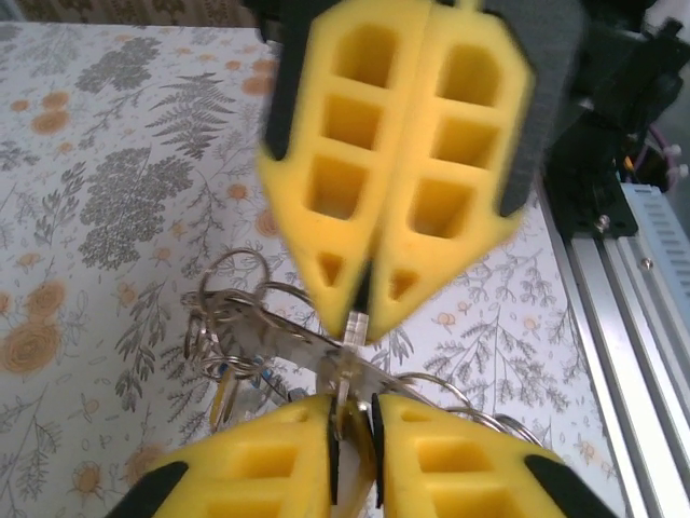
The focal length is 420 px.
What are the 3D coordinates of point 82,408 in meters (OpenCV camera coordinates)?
(-0.191, 0.107, 0.298)

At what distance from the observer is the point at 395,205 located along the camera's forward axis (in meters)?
0.08

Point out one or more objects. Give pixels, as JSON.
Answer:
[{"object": "keys", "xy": [232, 383]}, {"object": "keyring", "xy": [232, 275]}]

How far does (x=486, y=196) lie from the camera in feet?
0.25

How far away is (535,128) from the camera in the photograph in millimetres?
74

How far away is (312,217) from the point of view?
0.08 m

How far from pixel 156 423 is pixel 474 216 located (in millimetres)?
295

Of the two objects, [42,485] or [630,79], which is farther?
[630,79]

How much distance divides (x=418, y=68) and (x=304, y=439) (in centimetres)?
6.7

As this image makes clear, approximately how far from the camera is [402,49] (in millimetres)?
73

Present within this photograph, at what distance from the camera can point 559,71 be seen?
74 millimetres

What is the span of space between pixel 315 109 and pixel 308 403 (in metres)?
0.06

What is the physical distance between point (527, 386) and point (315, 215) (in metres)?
0.29

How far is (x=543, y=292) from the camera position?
1.164 ft

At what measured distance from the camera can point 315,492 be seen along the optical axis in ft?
0.19

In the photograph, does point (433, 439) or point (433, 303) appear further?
point (433, 303)

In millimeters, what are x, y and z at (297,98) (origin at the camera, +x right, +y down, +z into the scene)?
(-9, -29, 75)
